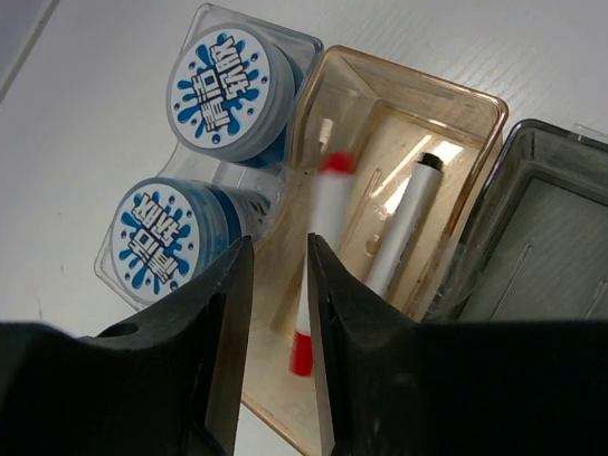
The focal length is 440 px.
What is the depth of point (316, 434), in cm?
19.1
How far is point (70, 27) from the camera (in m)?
0.392
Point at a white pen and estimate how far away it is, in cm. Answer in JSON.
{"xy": [423, 184], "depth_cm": 22.6}
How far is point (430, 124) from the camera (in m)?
0.232
